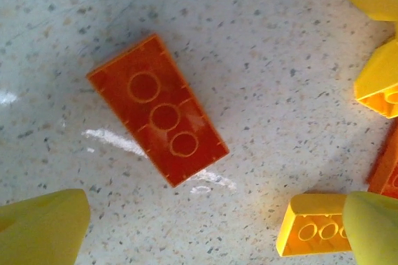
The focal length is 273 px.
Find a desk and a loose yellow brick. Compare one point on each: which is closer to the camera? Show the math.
Desk: at (266, 42), depth ≈ 13.9 cm
Loose yellow brick: at (313, 233), depth ≈ 16.6 cm
Compare the depths: 13.9 < 16.6
Closer to the camera: desk
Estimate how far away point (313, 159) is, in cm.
17.4
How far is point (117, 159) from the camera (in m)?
0.139
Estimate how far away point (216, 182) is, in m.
0.160
